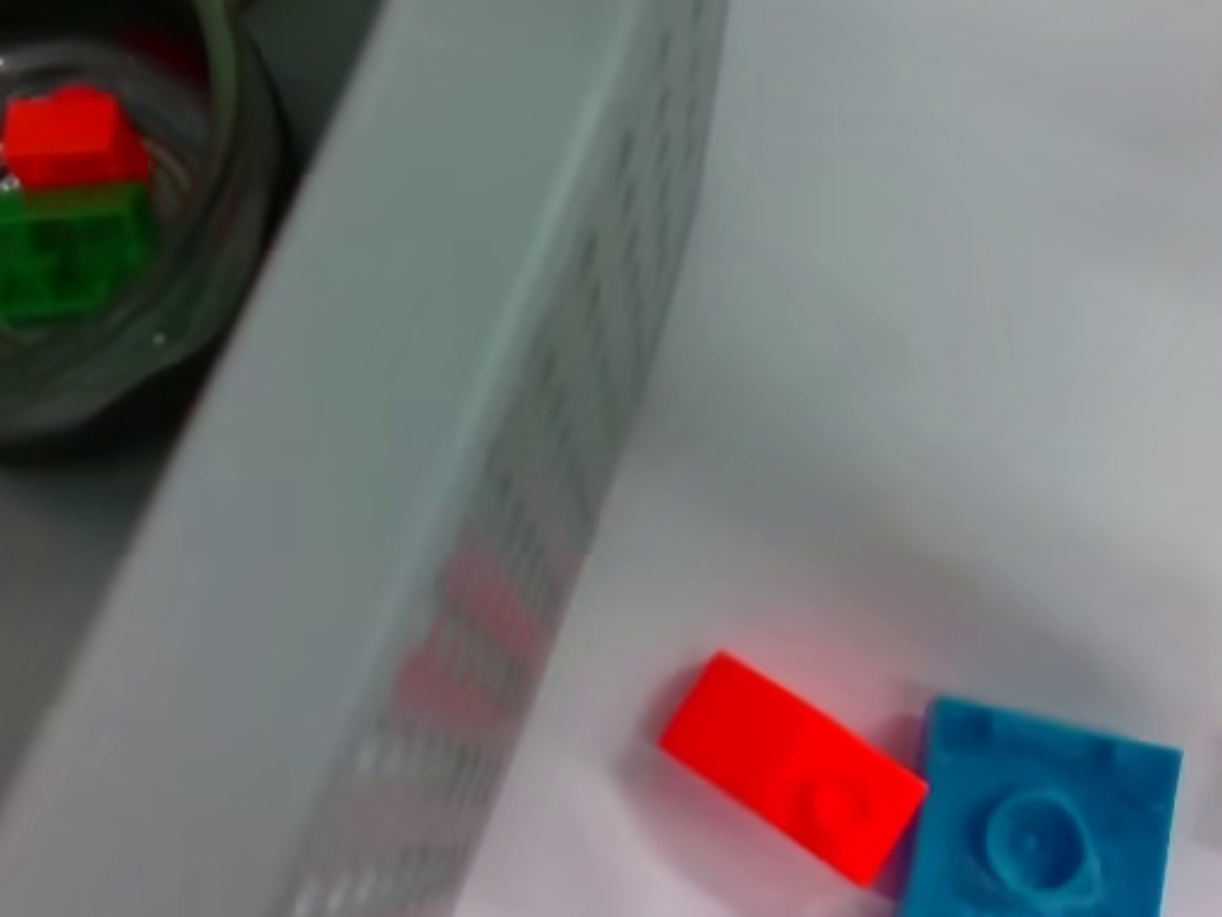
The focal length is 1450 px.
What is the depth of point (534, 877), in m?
0.200
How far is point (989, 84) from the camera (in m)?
0.229
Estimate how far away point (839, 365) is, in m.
0.218
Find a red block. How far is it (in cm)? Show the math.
Position in the image: (768, 746)
Edge pixels: (689, 697), (899, 837)
Apparent size = √((899 − 689)² + (837 − 697)²) = 252 px
Real size ≈ 3.2 cm
Depth = focal length × real size / apparent size = 1450 × 3.2 / 252 = 18.4 cm
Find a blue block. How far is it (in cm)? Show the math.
Position in the image: (1046, 815)
Edge pixels: (921, 815), (1166, 850)
Apparent size = √((1166 − 921)² + (850 − 815)²) = 247 px
Real size ≈ 3.1 cm
Depth = focal length × real size / apparent size = 1450 × 3.1 / 247 = 18.2 cm
